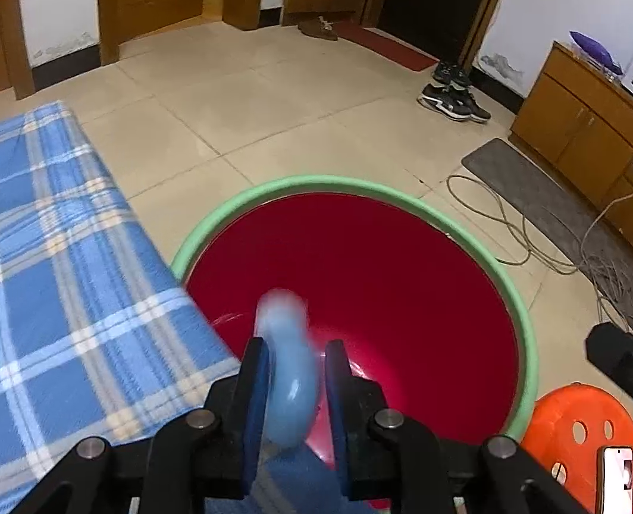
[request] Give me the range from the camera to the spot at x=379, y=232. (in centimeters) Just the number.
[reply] 30.6
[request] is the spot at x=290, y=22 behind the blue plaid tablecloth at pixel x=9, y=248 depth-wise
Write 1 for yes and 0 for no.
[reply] 1
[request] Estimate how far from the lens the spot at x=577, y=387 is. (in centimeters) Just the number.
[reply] 32.8
